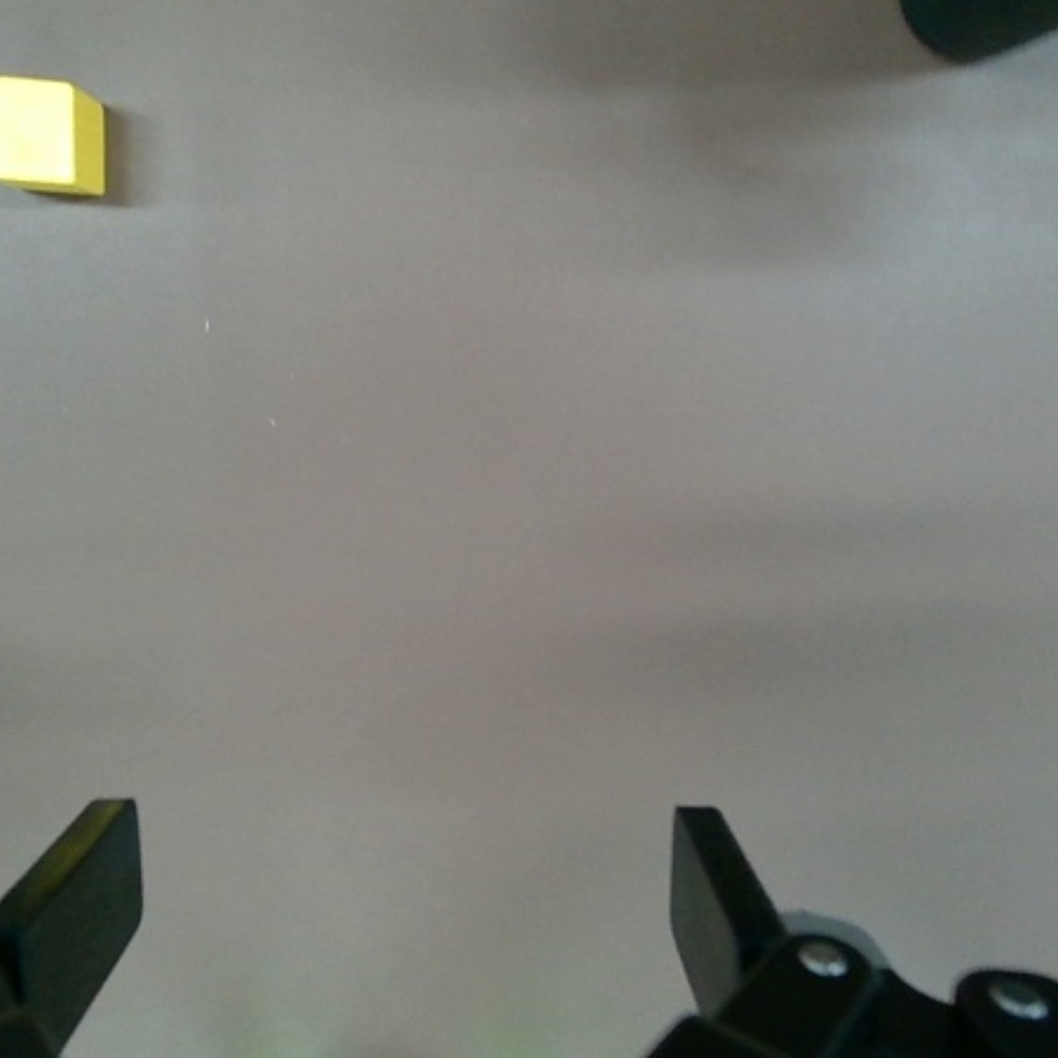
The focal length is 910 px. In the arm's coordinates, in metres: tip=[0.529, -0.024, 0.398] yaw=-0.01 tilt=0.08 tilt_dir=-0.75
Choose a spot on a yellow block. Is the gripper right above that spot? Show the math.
Yellow block: at (38, 130)
Going straight down, the gripper lands at: (414, 488)
Offset right in the image ~ -0.185 m
Offset up in the image ~ 0.196 m
Image right, in the arm's axes = (cos(yaw), sin(yaw)) = (cos(-0.01), sin(-0.01)) = (1.000, -0.010)
Image up, in the arm's axes = (-sin(yaw), cos(yaw)) = (0.010, 1.000)
Move = offset right * image right + offset up * image up = -0.185 * (1.000, -0.010) + 0.196 * (0.010, 1.000) = (-0.183, 0.198) m
Target = tip + move = (0.529, -0.024) + (-0.183, 0.198) = (0.346, 0.174) m
Distance to move = sqrt((-0.183)**2 + 0.198**2) = 0.270 m
Lined up (within 0.02 m)? 0.270 >= 0.02, so no
